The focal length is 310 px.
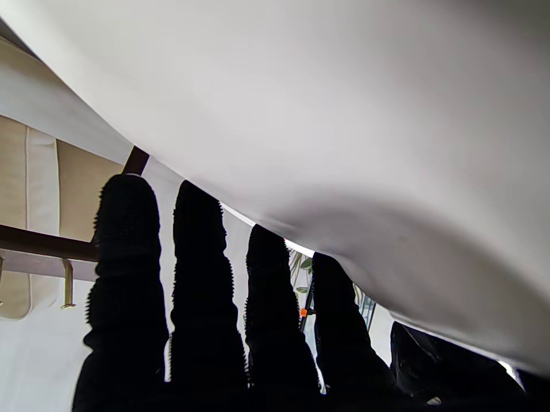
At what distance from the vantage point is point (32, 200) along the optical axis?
1.150 ft

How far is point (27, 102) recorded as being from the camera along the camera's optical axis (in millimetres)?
337

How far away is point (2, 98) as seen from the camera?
316 millimetres

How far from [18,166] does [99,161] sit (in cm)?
10.1

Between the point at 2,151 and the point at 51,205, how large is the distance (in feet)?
0.260

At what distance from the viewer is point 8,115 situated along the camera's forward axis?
12.71 inches

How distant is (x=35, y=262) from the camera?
8.41 inches

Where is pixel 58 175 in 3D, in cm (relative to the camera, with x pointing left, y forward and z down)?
(27.5, 37.7, -3.9)

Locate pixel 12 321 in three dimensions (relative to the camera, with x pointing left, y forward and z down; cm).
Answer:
(31.2, 35.1, 13.7)

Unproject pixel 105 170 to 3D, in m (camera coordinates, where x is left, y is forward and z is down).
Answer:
(0.242, 0.431, -0.051)

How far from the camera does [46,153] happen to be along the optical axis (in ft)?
1.189

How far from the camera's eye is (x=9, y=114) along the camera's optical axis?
324mm

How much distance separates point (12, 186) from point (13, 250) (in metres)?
0.198

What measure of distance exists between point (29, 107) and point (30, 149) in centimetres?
4.7

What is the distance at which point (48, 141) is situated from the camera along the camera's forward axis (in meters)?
0.364

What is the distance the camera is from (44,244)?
8.14 inches
